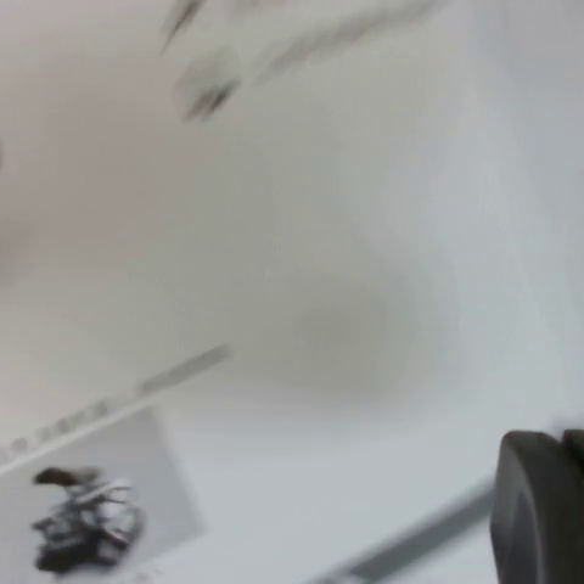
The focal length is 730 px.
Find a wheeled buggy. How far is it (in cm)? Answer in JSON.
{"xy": [85, 522], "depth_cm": 15.5}
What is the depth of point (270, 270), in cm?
16.9
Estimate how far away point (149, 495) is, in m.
0.159
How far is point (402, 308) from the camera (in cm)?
18.1
